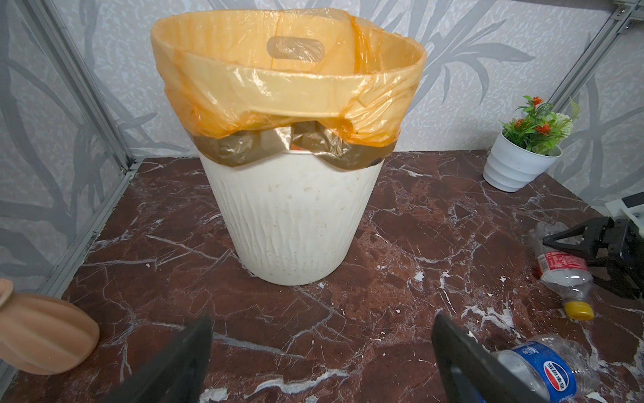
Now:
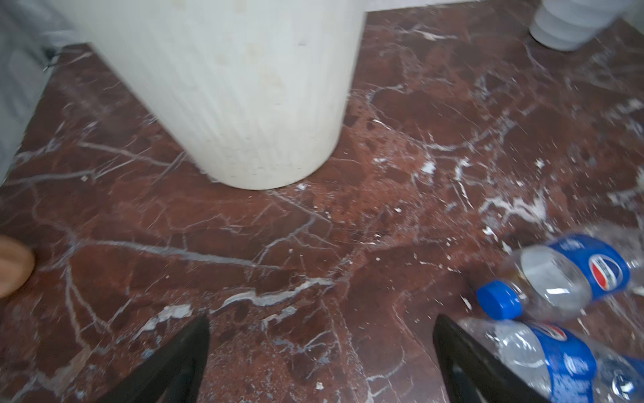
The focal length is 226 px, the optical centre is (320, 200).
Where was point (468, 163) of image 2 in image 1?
[449, 275]
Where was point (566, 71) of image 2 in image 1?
[512, 207]
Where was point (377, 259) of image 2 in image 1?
[384, 354]
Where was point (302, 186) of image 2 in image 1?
[322, 285]
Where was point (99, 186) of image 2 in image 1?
[159, 273]
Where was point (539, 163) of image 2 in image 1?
[503, 279]
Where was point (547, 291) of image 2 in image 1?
hidden
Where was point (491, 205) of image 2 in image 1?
[470, 311]
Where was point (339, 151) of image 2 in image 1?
[350, 258]
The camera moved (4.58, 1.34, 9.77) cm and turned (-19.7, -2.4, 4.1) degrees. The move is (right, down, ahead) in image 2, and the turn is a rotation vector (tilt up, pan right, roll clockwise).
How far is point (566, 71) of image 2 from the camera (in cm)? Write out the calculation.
In image 1: (512, 207)
Lens distortion: small, but non-square pixels can throw off triangulation
Estimated depth ≈ 39.9 cm
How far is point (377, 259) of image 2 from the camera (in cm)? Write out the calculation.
In image 1: (384, 354)
Lens distortion: small, but non-square pixels can throw off triangulation
Estimated depth ≈ 25.2 cm
